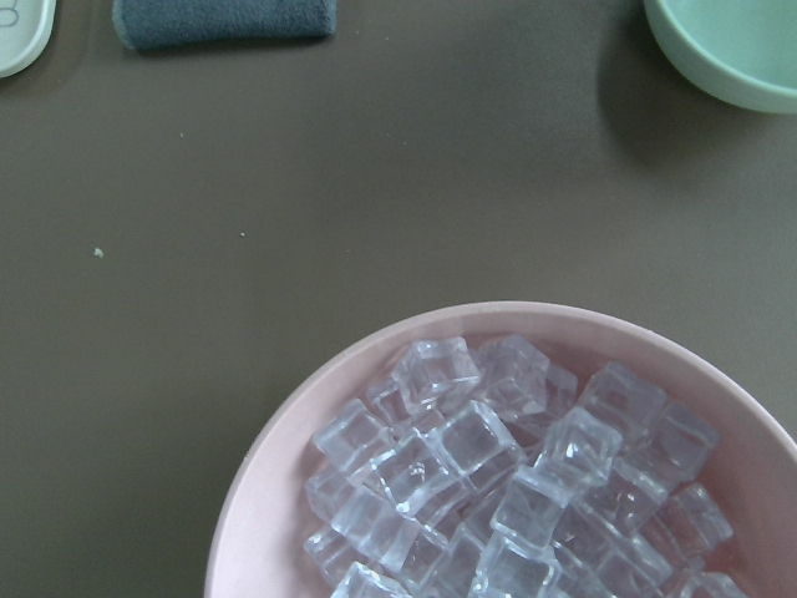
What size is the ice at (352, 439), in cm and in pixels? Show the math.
True size ≈ 2.4 cm
Edges: (330, 461), (375, 418)
Apparent size = √((375 − 330)² + (461 − 418)²) = 62 px
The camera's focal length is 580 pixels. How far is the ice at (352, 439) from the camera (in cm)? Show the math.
Distance from the camera = focal length × true size ÷ apparent size = 580 × 2.4 ÷ 62 = 22.5 cm
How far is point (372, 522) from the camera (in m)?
0.223
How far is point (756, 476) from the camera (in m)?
0.191
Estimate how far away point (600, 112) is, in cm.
28.6
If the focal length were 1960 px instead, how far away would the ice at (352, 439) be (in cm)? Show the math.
Distance from the camera = focal length × true size ÷ apparent size = 1960 × 2.4 ÷ 62 = 75.9 cm
